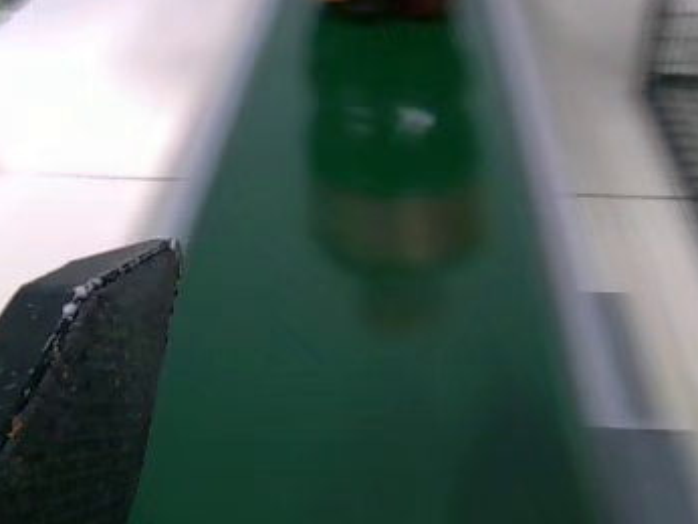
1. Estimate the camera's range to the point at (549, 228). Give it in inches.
about 7.1 inches
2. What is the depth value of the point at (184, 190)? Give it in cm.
about 20.0 centimetres
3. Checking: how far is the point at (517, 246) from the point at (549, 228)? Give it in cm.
about 1.1 centimetres
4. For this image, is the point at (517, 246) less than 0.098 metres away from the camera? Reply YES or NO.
NO
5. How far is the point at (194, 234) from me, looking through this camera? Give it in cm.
about 18.1 centimetres
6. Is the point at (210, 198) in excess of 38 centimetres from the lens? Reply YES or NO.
NO
